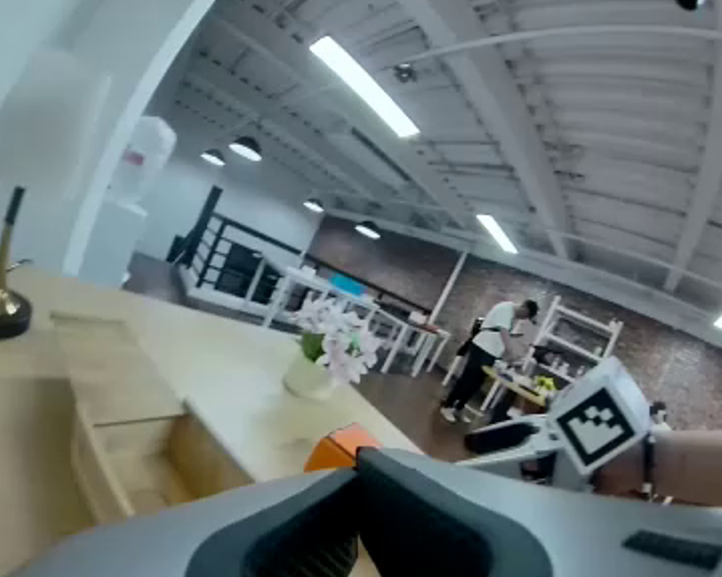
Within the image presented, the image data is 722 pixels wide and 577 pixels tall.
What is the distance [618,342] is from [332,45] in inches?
193.24

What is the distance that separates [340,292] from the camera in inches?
133.61

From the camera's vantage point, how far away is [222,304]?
132.61 inches

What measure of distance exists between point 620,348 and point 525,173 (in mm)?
2985

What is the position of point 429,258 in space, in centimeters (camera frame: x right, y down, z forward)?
(108.4, -48.4, 474.9)

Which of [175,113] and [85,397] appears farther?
[175,113]

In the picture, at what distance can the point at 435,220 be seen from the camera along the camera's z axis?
4.784m

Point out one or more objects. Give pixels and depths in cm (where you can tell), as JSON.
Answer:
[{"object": "container", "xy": [143, 435], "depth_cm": 23.9}, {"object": "orange box", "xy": [336, 449]}]

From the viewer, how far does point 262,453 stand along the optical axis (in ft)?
1.232

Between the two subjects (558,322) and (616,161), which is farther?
(558,322)

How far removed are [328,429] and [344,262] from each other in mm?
4490

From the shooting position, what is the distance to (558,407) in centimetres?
22.4

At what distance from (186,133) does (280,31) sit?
2941mm

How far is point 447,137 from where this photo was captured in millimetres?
3270

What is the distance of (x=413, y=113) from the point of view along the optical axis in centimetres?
313.7

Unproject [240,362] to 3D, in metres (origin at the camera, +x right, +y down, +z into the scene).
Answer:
(-0.257, 0.158, 0.607)

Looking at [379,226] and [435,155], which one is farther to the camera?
[379,226]

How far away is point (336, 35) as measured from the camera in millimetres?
2375
